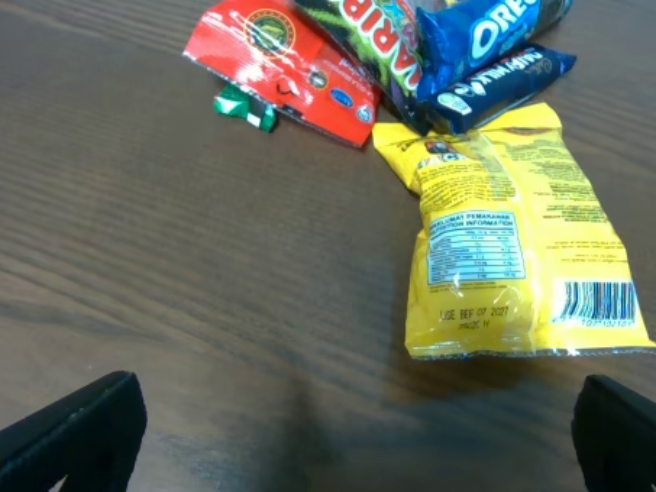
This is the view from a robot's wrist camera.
What planar nudge makes the fingers point straight at the red snack packet at (x=254, y=42)?
Move the gripper 2.2 inches to the left and 2.0 inches up.
What is the Euclidean distance from the gripper fingertips to the yellow packet at (x=523, y=288)?
Estimated at 4.7 inches.
How far are the tips of the gripper jaws from the dark blue packet at (x=501, y=87)?
9.6 inches from the fingertips.
Along the approach axis, how far is the red snack packet at (x=254, y=42) ahead of the jaws?
8.4 inches along the approach axis.
